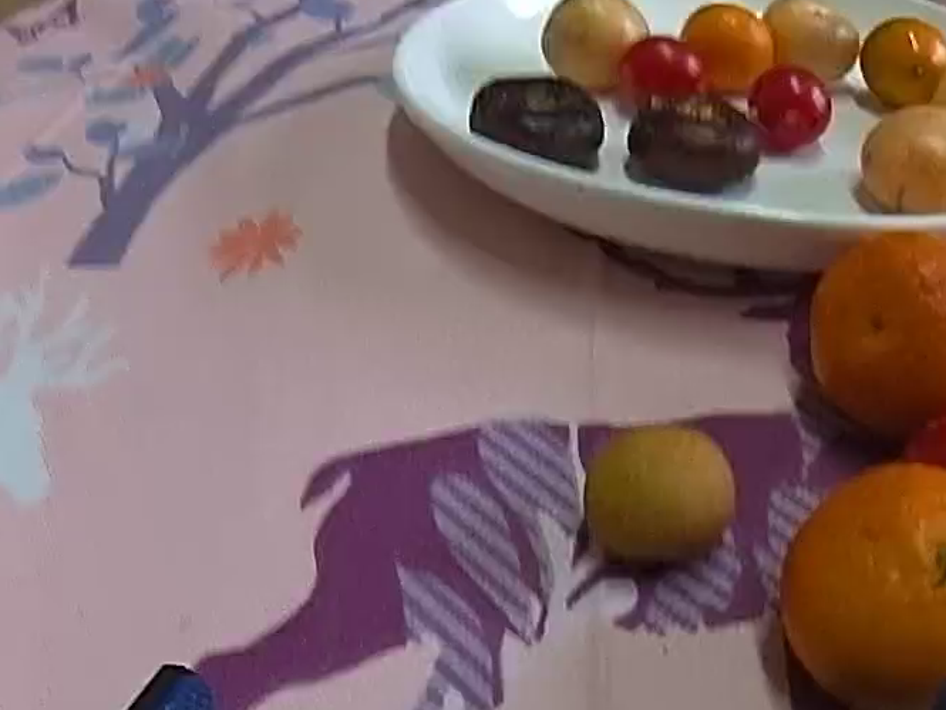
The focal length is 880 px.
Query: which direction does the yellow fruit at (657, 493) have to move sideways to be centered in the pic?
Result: Left.
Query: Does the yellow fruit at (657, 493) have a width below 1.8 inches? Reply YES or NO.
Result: YES.
